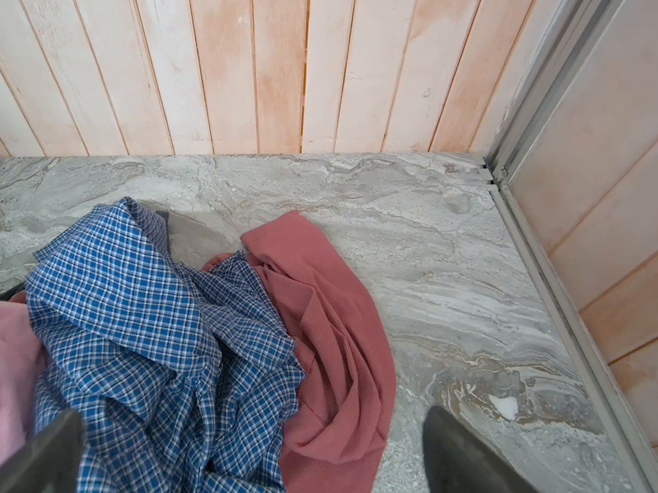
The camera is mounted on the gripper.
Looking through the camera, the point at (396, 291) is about 15.2 inches away.
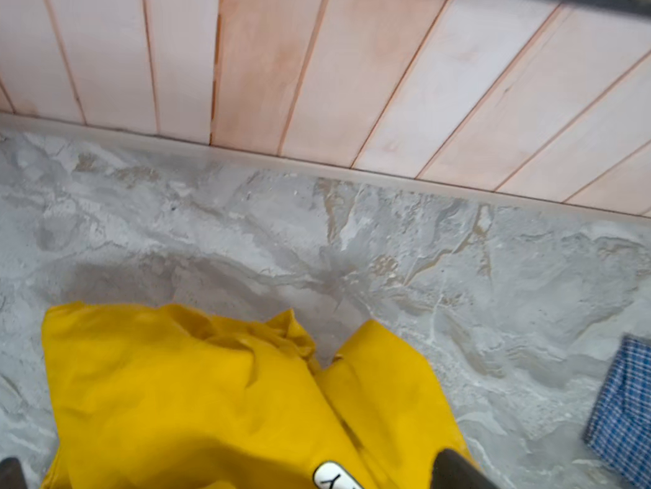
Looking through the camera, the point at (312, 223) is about 14.1 inches away.
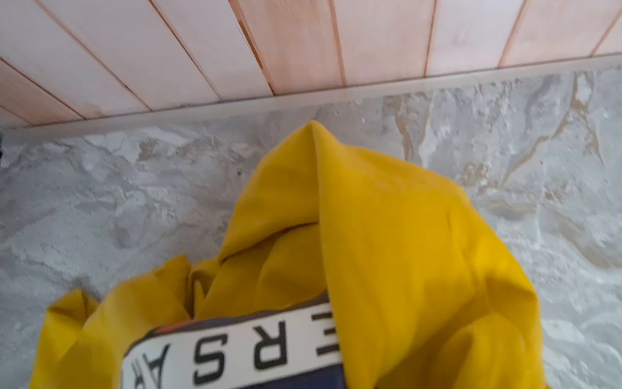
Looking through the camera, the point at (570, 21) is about 9.2 inches away.
